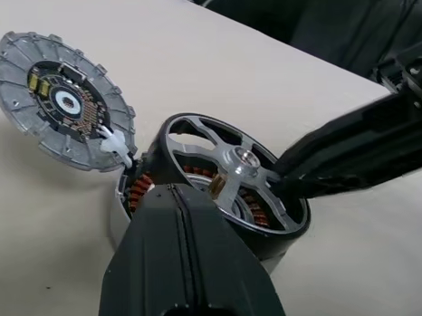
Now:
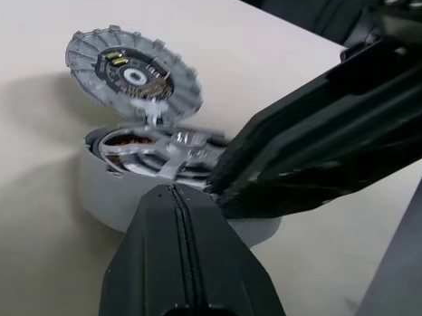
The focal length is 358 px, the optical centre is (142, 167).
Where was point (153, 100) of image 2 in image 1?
moved
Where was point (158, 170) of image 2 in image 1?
hidden
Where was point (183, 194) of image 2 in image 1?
on the gripper
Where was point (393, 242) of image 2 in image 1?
out of view
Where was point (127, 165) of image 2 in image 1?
hidden
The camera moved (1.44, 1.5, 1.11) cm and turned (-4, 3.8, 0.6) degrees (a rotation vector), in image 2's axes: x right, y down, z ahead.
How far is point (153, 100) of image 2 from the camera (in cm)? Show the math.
Same point in image 1: it moved, so can't triangulate
Depth by eye ~ 21.0 cm
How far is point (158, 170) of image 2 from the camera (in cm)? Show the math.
Same point in image 1: hidden, so can't triangulate
Depth by eye ~ 14.6 cm
